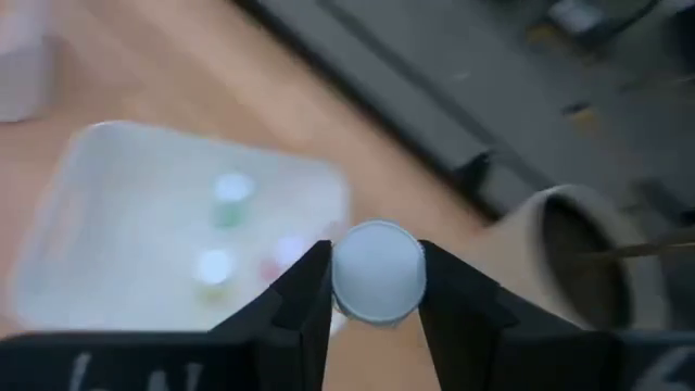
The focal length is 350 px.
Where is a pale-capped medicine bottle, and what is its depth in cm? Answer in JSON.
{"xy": [376, 270], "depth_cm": 9.1}
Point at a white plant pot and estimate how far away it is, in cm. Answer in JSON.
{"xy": [588, 255], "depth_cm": 30.5}
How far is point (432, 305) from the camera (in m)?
0.089
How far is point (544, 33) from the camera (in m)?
2.239
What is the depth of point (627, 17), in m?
2.107
